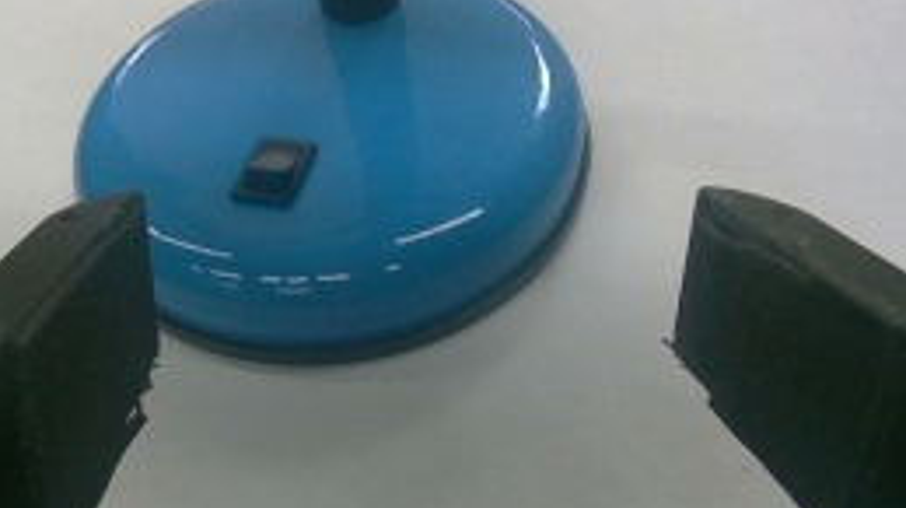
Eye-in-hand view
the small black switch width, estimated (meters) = 0.014
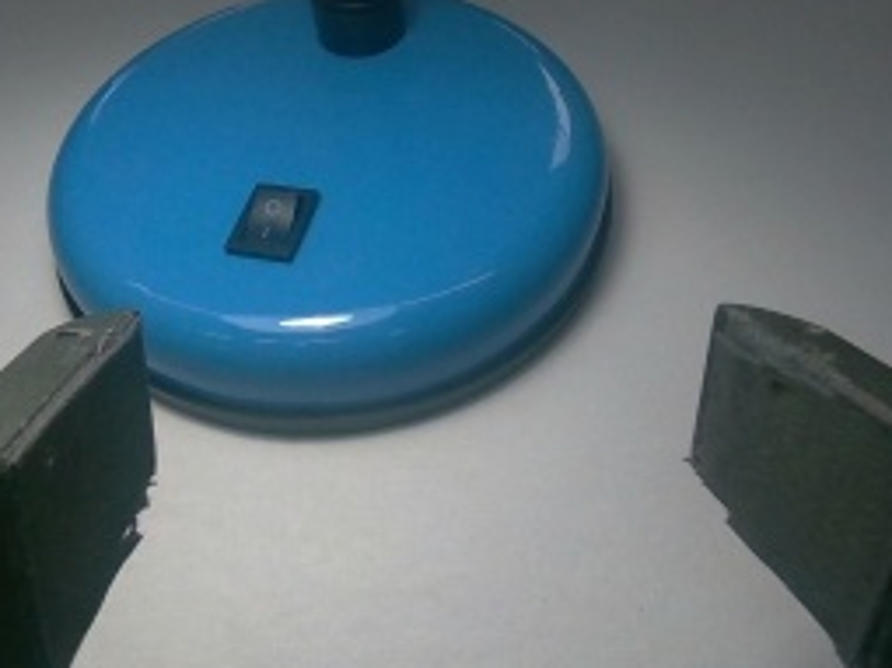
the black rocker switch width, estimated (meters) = 0.014
